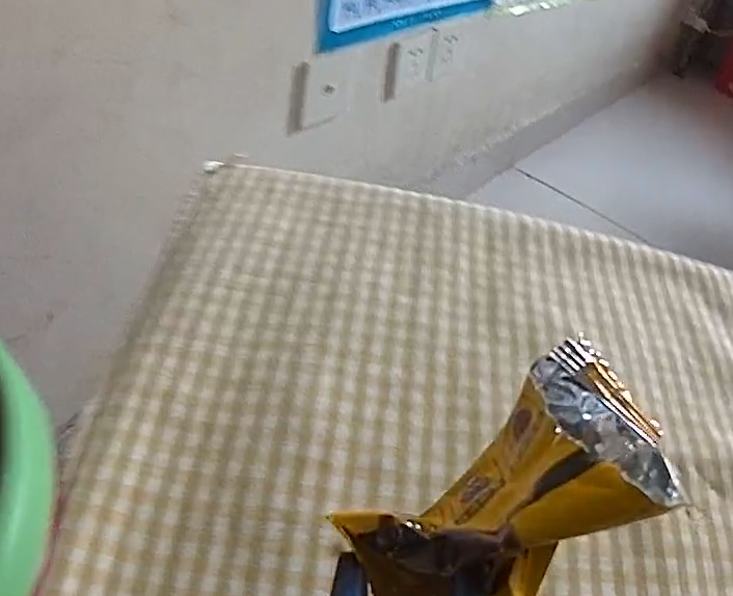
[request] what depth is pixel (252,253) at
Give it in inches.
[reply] Around 13.2 inches
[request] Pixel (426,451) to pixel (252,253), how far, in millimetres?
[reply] Around 144 millimetres
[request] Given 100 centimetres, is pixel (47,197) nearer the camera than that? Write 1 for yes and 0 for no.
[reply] 1
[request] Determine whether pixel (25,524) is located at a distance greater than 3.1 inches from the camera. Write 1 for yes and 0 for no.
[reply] 1
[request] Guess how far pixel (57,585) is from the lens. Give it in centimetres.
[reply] Around 19.0 centimetres
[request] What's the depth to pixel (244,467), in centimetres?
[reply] Around 24.1 centimetres
